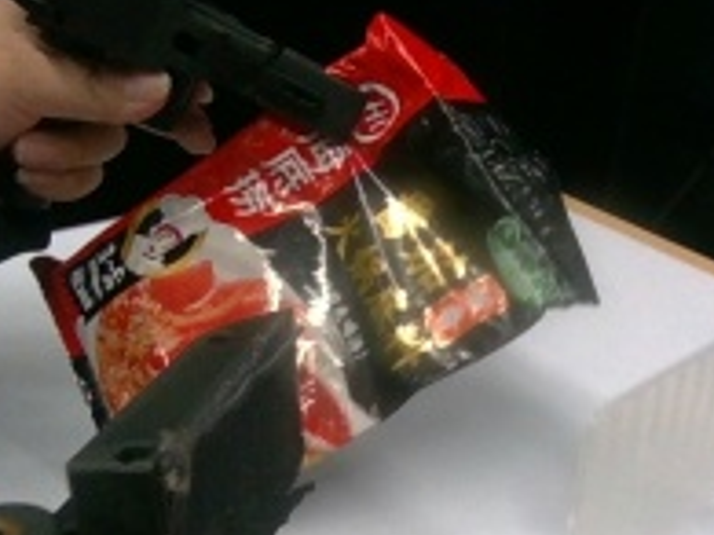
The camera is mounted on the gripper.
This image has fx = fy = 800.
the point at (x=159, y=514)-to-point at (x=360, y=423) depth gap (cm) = 24.1
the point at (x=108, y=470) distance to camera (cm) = 7.0
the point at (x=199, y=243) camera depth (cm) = 34.6
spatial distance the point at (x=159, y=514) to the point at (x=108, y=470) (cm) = 0.6
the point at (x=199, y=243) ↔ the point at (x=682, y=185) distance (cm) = 156.5
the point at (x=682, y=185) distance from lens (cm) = 168.9
